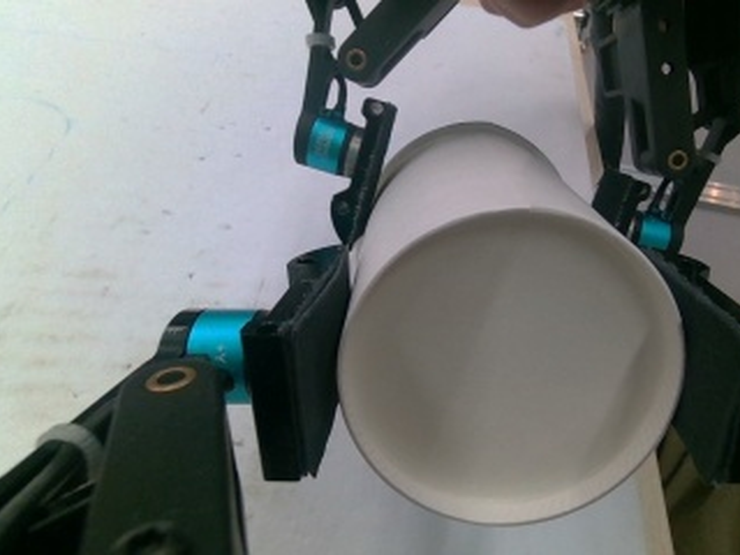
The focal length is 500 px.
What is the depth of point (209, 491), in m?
0.050
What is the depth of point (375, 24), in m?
0.127
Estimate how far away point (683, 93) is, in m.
0.130
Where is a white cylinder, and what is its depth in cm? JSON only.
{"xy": [512, 348], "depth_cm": 8.1}
